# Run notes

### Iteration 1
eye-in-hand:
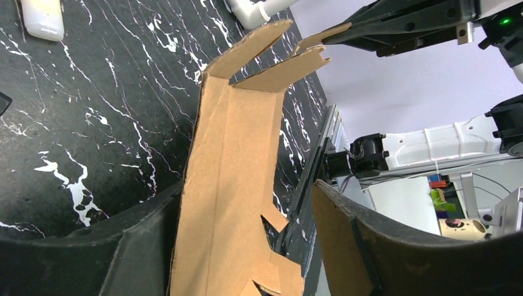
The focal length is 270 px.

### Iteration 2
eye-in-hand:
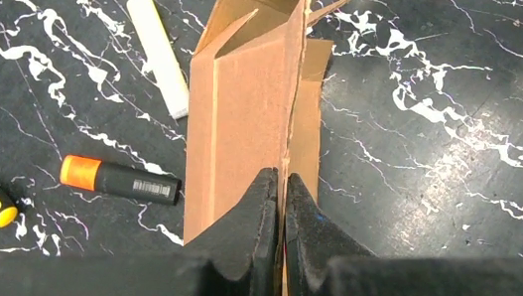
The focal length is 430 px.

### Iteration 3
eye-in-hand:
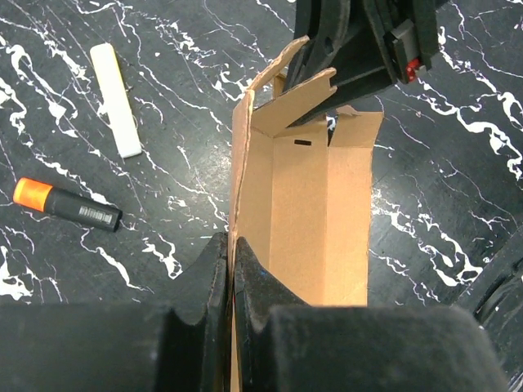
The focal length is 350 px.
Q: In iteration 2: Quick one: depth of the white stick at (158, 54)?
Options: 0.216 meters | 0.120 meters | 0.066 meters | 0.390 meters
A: 0.390 meters

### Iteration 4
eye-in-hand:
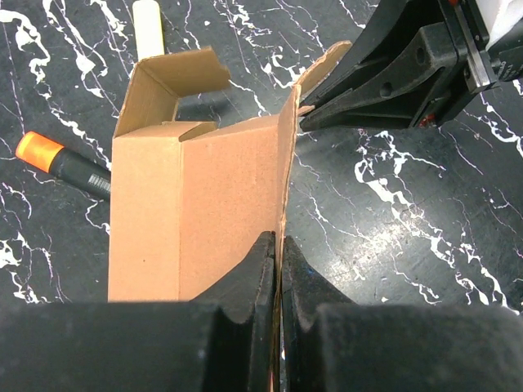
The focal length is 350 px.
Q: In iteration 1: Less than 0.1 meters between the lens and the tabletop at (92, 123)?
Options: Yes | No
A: No
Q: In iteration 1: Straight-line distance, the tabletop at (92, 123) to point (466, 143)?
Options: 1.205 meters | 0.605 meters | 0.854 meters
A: 0.605 meters
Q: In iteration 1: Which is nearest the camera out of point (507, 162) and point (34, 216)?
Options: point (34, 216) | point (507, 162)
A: point (34, 216)
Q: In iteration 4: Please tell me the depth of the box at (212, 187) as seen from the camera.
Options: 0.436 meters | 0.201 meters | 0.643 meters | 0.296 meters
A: 0.201 meters
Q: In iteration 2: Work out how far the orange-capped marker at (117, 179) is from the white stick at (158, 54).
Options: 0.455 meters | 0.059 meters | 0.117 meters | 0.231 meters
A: 0.117 meters
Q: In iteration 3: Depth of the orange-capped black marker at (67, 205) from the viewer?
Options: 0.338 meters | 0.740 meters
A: 0.338 meters
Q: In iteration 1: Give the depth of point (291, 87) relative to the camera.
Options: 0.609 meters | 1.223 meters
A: 0.609 meters
